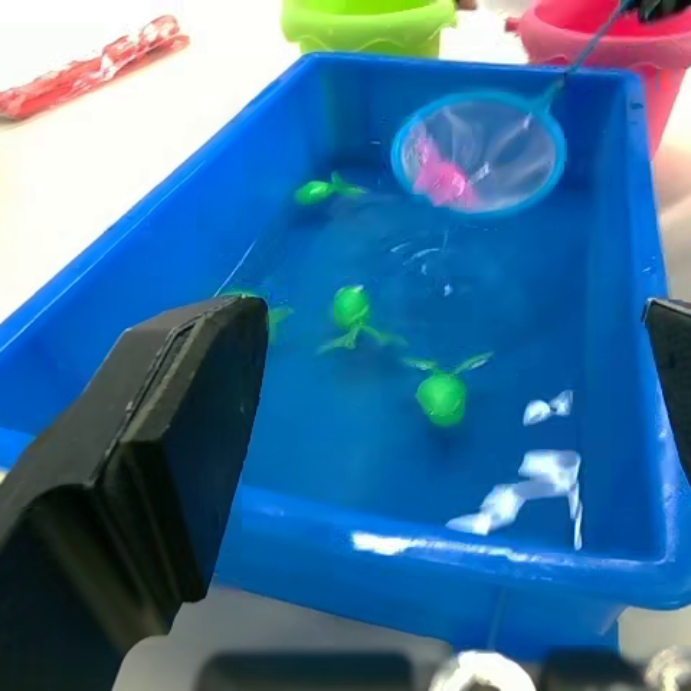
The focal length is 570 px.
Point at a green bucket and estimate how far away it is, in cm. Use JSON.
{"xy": [395, 28], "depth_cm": 35.4}
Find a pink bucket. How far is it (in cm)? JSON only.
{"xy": [556, 29], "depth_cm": 31.9}
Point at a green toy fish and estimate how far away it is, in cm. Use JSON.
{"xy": [444, 392], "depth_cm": 21.6}
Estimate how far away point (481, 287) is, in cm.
28.5
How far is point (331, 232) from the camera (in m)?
0.328
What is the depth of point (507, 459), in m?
0.214
